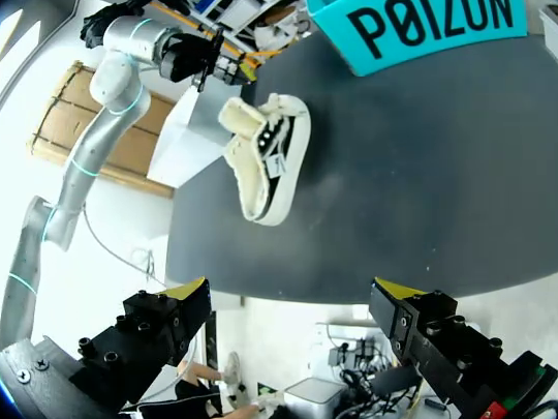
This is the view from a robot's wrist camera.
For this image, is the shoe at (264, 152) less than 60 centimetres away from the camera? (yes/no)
Yes

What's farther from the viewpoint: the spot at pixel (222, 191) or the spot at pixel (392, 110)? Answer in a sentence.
The spot at pixel (222, 191) is further.

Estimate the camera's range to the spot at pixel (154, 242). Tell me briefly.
Close to 134.7 centimetres.

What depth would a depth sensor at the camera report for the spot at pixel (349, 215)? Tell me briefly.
Maybe 29.0 centimetres.

